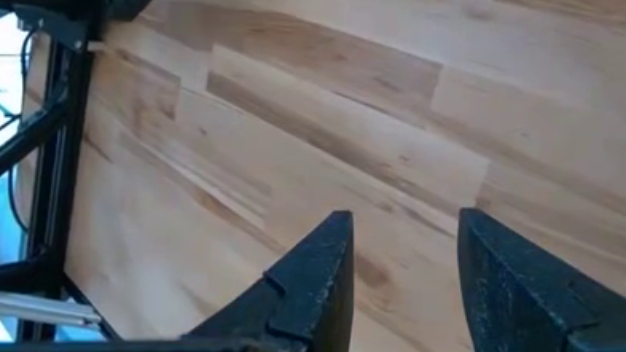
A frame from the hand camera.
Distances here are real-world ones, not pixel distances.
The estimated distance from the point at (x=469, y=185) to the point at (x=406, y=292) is 0.088 metres.
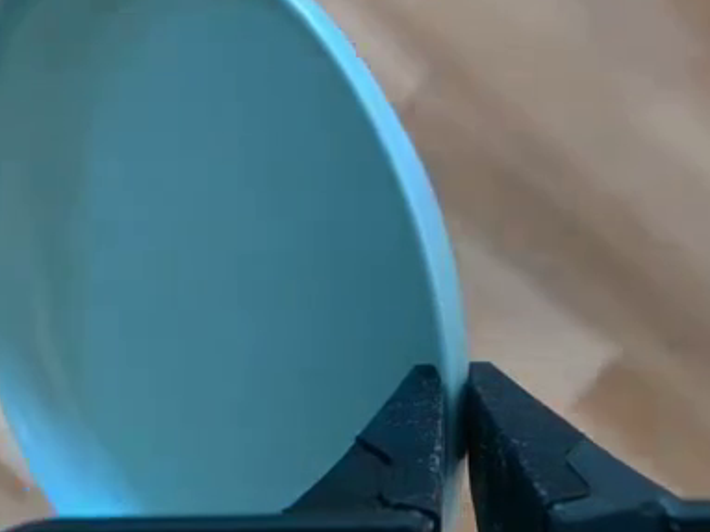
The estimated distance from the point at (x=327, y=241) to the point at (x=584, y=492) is 0.074 metres.
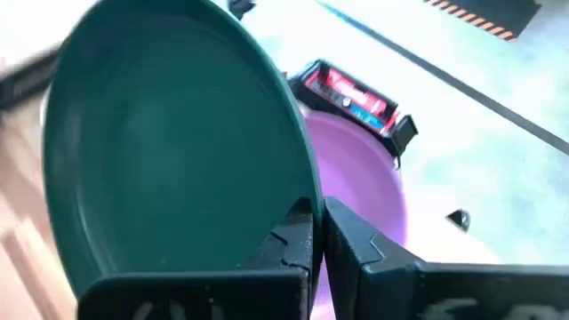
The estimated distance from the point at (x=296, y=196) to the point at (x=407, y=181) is 1.398 metres.
